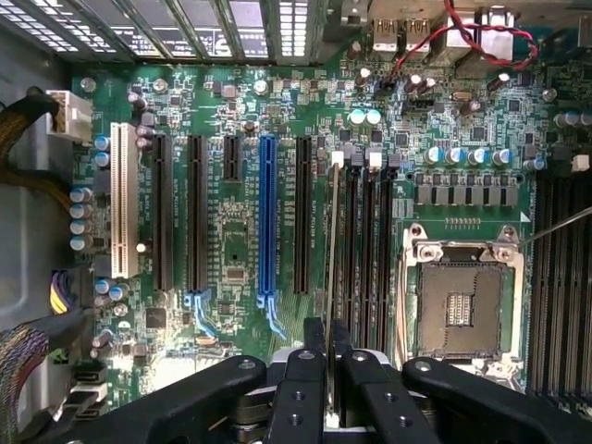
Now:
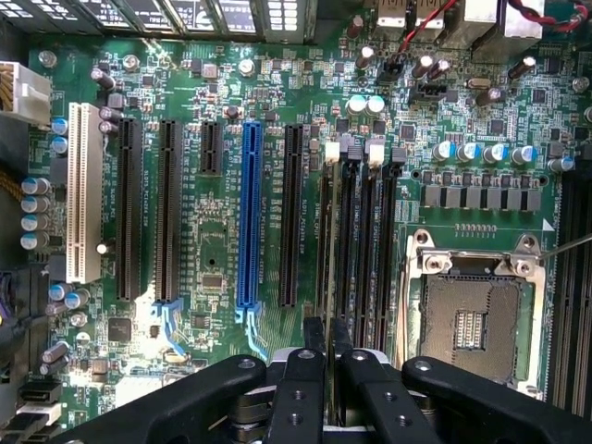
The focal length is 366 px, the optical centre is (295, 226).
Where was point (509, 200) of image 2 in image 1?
[490, 196]
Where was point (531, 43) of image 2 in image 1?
[504, 63]
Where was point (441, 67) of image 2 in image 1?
[429, 84]
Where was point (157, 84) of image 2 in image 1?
[183, 104]
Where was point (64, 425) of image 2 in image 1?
[110, 402]
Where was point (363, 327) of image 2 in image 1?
[367, 310]
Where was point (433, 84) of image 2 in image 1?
[422, 98]
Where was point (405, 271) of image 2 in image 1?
[402, 260]
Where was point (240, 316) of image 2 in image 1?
[261, 302]
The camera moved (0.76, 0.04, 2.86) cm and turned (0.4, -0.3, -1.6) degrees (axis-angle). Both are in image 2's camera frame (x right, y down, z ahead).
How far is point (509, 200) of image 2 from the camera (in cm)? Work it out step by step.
Match in image 1: (490, 196)
Lens distortion: small
With the camera's turn undone = (490, 196) rotated by (-0.4, 0.3, 1.6) degrees = (493, 204)
Disparity in x = 493 − 509 = -16 px
Pixels from centre = 493 − 295 = 198 px
Depth = (focal length × move right − pixels from centre × move ahead) / disparity = (366 × 0.76 − 198 × 2.86) / (-16) = (278.16 − 566.28) / (-16) = -288.12 / (-16) = 18.0 cm
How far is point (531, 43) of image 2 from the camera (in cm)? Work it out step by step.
Match in image 1: (504, 63)
Lens distortion: small
With the camera's turn undone = (504, 63) rotated by (-0.4, 0.3, 1.6) degrees = (510, 71)
Disparity in y = 71 − 43 = 28 px
Pixels from centre = 71 − 226 = -155 px
Depth = (focal length × move down − pixels from centre × move ahead) / disparity = (366 × 0.04 − (-155) × 2.86) / 28 = (14.64 − (-443.3)) / 28 = 457.94 / 28 = 16.4 cm
